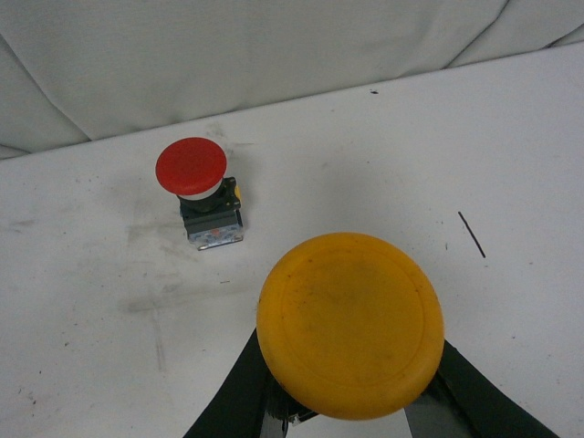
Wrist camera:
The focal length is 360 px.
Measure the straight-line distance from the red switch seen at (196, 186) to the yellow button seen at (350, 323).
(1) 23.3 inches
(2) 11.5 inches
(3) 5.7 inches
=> (3) 5.7 inches
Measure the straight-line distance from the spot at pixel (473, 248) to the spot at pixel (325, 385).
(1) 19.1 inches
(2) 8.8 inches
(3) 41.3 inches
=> (2) 8.8 inches
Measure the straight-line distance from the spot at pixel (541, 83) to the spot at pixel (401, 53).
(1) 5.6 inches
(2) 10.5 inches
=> (1) 5.6 inches
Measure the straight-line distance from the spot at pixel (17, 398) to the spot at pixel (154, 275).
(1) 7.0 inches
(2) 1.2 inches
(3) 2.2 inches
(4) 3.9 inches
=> (4) 3.9 inches
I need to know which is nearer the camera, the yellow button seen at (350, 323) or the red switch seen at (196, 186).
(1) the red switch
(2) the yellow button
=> (2) the yellow button
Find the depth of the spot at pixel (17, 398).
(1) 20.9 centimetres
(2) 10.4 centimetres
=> (1) 20.9 centimetres
